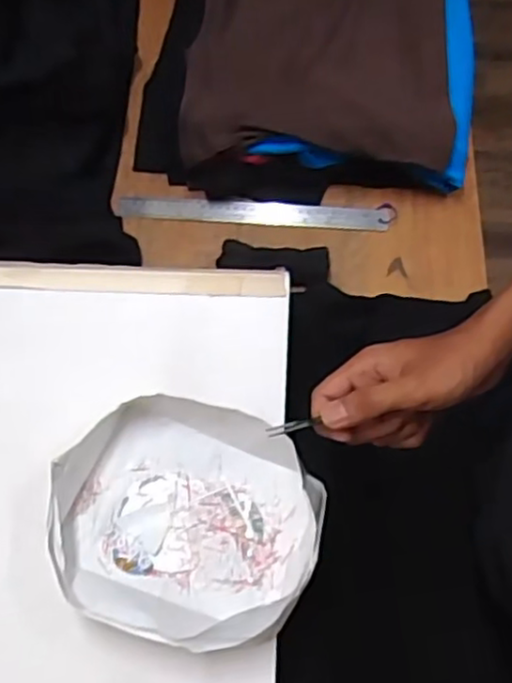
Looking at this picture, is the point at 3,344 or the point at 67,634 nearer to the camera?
the point at 67,634

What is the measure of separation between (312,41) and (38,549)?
2.075ft

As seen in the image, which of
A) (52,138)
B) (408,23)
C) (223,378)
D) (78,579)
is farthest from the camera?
(408,23)

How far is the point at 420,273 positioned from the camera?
785 mm

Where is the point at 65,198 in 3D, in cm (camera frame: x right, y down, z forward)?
(-20.7, -16.7, 80.2)

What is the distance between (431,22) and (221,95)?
1.041 feet

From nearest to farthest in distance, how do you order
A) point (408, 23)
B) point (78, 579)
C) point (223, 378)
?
point (78, 579), point (223, 378), point (408, 23)

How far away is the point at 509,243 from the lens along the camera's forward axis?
161.3 centimetres

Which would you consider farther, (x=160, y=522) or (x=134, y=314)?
(x=134, y=314)

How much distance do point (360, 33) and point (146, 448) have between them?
0.588 metres

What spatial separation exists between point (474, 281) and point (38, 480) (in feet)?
1.648

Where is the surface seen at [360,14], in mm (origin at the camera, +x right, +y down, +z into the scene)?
(139, -433, 838)

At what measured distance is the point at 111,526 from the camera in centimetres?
55.0

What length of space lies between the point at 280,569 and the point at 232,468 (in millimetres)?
86

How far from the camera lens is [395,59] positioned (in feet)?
2.683

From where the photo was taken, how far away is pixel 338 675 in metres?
0.663

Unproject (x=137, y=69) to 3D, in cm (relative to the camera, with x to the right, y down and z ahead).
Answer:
(-15.0, -36.7, 90.7)

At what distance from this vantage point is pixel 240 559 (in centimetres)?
53.8

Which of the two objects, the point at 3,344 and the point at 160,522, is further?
the point at 3,344

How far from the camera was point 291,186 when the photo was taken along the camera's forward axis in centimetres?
82.1

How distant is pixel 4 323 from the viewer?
2.036 ft

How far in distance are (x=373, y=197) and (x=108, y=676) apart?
0.566 meters

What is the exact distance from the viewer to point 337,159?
0.779 metres
